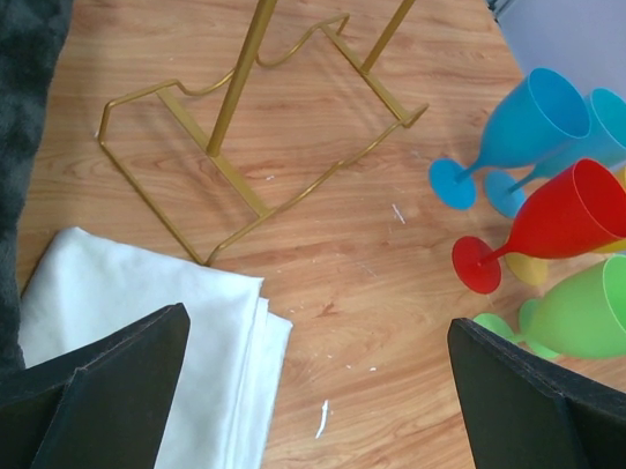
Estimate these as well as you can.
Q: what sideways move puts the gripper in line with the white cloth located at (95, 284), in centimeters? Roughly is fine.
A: left 17 centimeters
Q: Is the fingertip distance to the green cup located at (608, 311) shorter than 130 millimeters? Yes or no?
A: no
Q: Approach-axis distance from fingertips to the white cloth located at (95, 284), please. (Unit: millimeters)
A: 126 millimeters
